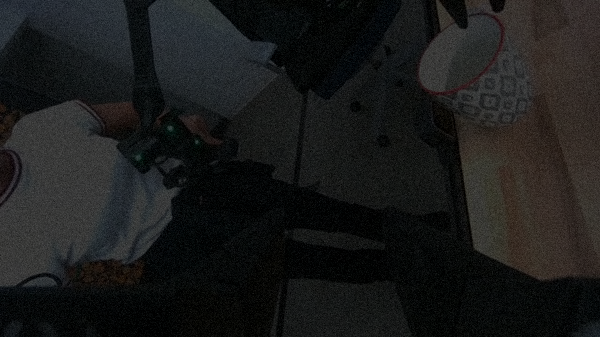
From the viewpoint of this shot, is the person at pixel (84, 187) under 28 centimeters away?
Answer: no
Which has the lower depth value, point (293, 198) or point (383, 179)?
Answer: point (293, 198)
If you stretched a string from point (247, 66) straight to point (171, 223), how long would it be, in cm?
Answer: approx. 274.0 centimeters
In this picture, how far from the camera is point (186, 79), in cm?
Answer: approx. 329.9 centimeters
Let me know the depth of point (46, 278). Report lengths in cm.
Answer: approx. 48.0 centimeters
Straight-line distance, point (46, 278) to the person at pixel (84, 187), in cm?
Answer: approx. 16.3 centimeters
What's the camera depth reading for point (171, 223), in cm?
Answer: approx. 68.8 centimeters
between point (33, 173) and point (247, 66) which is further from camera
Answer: point (247, 66)
